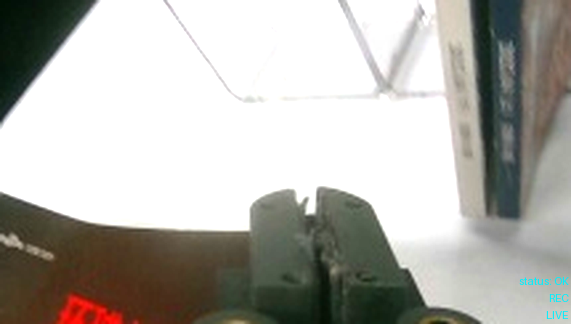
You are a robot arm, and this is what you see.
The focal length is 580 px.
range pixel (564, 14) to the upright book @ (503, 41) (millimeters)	72
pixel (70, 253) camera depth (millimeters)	211
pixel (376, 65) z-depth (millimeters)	218
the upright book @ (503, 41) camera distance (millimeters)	121
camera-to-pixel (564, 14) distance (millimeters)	179
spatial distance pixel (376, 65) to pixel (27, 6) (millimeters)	1185
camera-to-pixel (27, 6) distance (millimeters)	1211
